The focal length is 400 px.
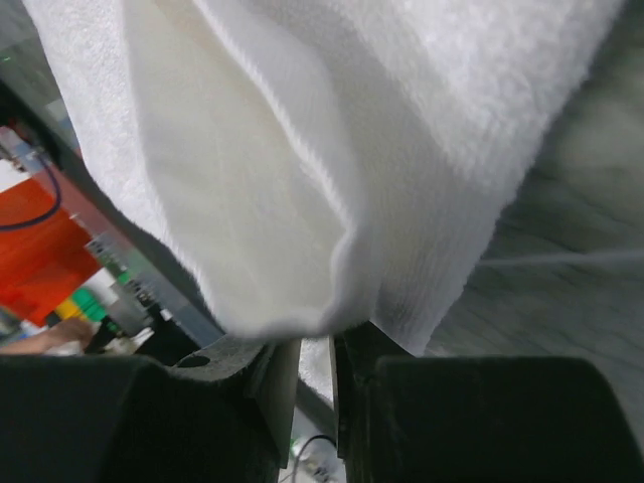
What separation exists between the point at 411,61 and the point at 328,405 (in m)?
0.307

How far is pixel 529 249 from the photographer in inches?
3.18

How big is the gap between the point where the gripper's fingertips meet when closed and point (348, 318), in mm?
52

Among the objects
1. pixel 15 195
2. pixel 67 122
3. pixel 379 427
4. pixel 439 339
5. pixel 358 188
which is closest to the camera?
pixel 379 427

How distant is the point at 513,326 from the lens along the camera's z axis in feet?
0.329

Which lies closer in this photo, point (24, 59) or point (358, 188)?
point (358, 188)

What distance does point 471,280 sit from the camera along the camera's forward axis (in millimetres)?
100

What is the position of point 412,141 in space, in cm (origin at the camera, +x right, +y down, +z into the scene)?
(1.6, -1.9, 7.8)

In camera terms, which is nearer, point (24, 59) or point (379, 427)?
point (379, 427)

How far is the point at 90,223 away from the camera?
0.672m

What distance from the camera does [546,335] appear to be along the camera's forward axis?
94 millimetres

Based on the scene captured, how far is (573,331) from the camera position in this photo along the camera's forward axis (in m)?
0.088

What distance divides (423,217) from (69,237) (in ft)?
4.108

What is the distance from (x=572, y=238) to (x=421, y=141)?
33 mm

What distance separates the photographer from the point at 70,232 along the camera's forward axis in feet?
3.575

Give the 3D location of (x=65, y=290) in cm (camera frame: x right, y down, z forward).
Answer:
(-76.7, 14.7, 113.6)

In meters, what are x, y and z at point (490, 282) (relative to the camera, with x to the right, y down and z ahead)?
(0.039, 0.010, 0.095)

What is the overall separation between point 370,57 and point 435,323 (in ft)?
0.238

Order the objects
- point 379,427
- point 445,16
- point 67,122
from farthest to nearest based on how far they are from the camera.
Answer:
point 67,122
point 445,16
point 379,427

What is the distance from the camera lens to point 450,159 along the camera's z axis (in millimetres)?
75

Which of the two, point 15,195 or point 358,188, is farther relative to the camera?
point 15,195

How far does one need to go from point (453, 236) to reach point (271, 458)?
0.060m

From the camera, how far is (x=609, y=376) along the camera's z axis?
0.292 feet

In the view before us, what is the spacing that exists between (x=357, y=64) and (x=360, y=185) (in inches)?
0.98

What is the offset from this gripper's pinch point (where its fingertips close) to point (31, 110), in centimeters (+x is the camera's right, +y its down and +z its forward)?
(-28.0, -14.2, 22.5)

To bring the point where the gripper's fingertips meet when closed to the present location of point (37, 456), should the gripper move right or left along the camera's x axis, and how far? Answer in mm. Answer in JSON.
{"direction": "left", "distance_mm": 17}

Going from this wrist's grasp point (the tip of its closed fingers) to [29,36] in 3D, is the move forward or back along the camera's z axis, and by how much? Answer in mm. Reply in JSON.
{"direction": "forward", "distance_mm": 79}
